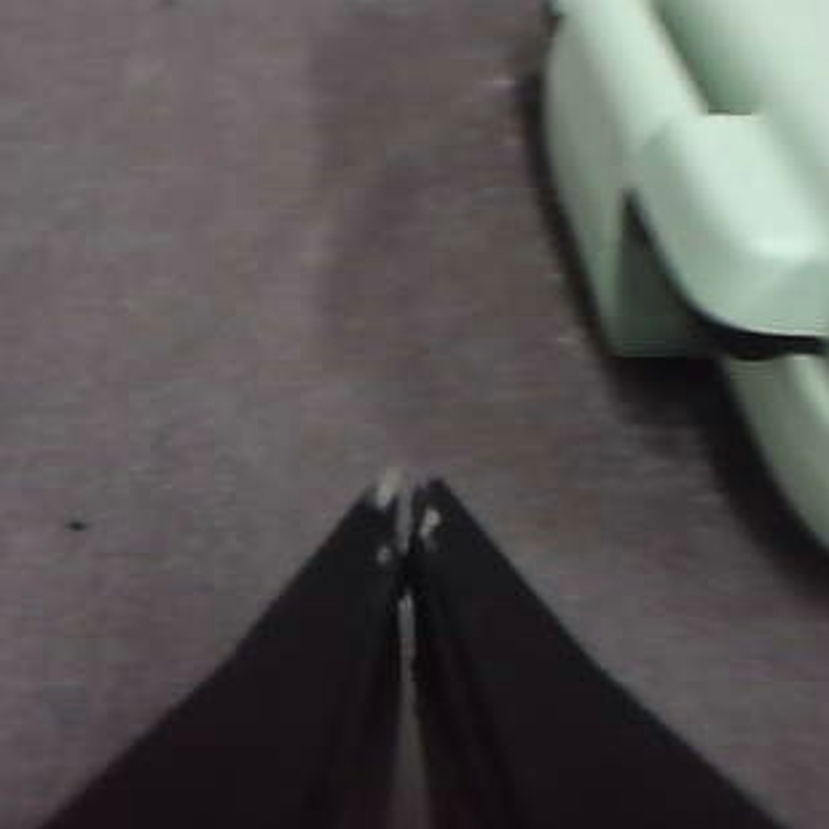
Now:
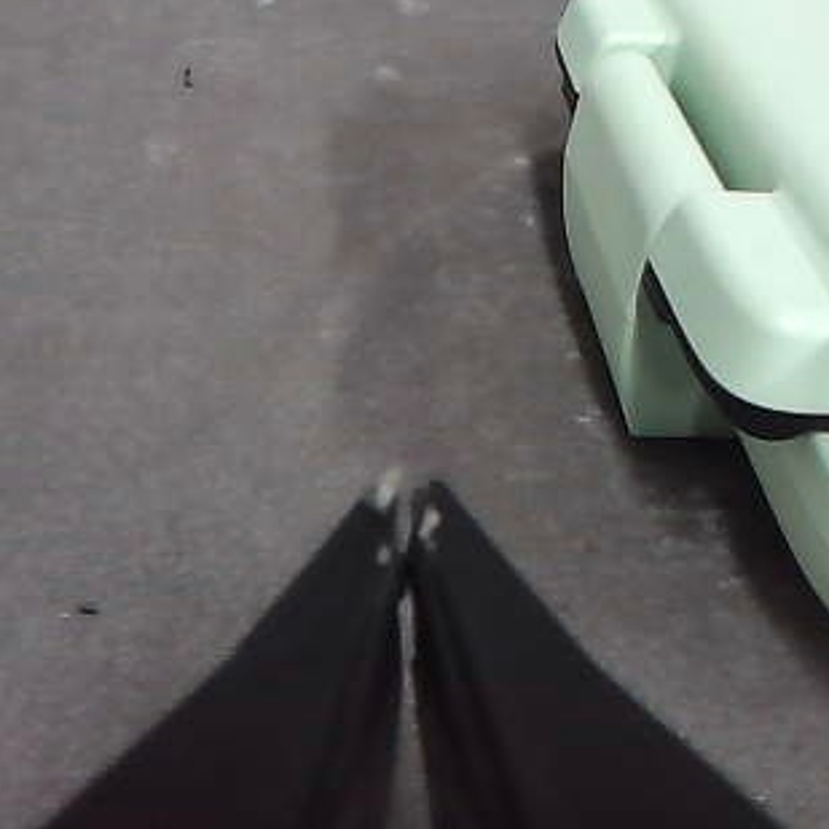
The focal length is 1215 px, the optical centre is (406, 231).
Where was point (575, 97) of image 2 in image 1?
[557, 18]
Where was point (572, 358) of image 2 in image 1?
[554, 279]
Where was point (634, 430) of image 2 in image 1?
[614, 350]
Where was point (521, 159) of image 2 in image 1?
[502, 80]
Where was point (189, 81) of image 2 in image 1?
[168, 0]
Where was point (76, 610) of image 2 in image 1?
[66, 525]
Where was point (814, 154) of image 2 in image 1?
[798, 75]
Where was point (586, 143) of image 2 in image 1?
[567, 65]
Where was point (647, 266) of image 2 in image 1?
[629, 190]
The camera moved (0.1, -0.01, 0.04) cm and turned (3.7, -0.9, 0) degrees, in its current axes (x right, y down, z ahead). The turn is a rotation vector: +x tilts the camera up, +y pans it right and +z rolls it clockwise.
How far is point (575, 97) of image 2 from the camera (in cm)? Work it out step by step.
Match in image 1: (557, 18)
Lens distortion: small
Without the rotation = (557, 18) rotated by (-3.7, 0.9, 0) degrees = (575, 98)
Shift in y = 98 - 97 = 1 px, too small to triangulate
Depth by eye: about 35.1 cm
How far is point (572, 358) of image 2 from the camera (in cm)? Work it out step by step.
Match in image 1: (554, 279)
Lens distortion: small
Without the rotation = (554, 279) rotated by (-3.7, 0.9, 0) degrees = (574, 358)
Shift in x = 574 - 572 = 2 px, too small to triangulate
Depth by eye: about 33.4 cm
